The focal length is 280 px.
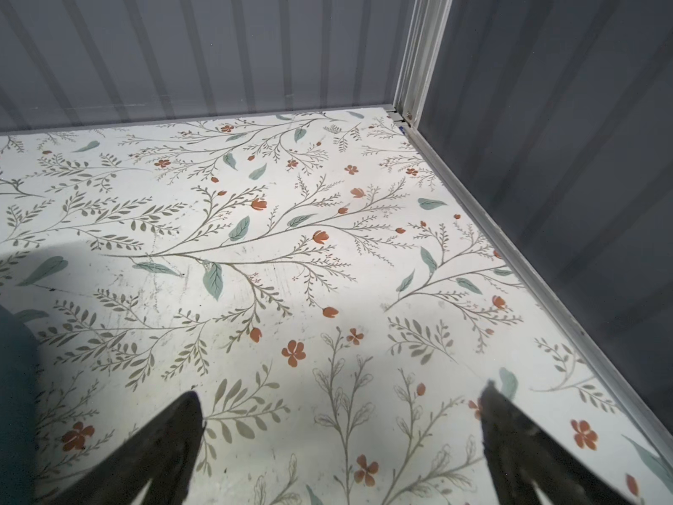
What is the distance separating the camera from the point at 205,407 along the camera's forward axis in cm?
17.8

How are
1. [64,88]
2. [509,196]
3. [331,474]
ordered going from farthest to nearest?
[64,88], [509,196], [331,474]

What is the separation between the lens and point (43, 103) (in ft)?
1.170

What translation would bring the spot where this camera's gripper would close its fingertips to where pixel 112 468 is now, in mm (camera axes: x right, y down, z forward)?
(-52, -2, -29)

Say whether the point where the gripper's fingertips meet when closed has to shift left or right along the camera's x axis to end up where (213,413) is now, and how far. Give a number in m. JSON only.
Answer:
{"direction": "left", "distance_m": 0.076}

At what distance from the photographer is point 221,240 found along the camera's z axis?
261 millimetres

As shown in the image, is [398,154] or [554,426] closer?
[554,426]

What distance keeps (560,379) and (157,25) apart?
0.518 metres

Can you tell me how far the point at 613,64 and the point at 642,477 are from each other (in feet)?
0.898

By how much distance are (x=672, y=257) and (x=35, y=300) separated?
1.535ft

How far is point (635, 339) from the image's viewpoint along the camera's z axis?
23.3cm

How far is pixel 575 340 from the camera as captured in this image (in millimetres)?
224

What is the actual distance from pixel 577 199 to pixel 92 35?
1.774ft

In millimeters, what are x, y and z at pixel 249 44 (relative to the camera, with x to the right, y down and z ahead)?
(-114, -257, 370)

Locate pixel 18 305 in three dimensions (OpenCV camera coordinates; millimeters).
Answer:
(-227, 35, 208)

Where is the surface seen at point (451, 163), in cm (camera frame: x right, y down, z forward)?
(17.3, -12.6, 41.9)

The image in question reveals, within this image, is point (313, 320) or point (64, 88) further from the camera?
point (64, 88)

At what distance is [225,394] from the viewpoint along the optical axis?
7.26 inches

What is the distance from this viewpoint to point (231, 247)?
0.256m

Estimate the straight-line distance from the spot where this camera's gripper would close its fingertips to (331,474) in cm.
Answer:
9.9

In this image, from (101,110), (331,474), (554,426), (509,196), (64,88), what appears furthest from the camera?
(101,110)

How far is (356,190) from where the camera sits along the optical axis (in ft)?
1.038

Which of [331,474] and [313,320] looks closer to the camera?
[331,474]

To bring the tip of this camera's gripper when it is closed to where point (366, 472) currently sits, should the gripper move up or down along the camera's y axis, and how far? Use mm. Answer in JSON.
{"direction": "down", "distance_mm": 71}

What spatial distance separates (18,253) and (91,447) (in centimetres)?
17.6

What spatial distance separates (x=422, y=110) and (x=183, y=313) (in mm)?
447

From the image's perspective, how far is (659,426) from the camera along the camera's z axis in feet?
0.671
